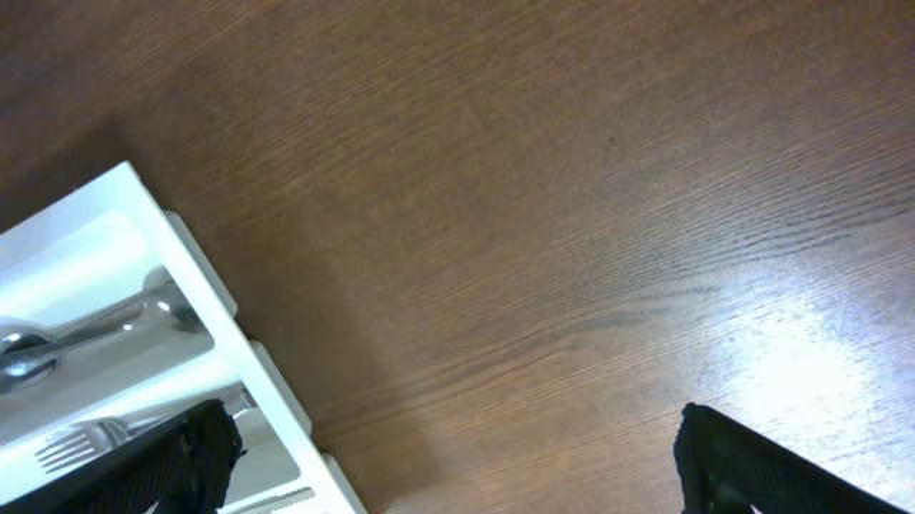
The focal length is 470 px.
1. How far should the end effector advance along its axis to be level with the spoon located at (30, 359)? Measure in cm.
22.3
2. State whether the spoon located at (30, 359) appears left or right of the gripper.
left
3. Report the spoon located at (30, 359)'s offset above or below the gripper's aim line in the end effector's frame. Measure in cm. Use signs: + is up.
-15.5
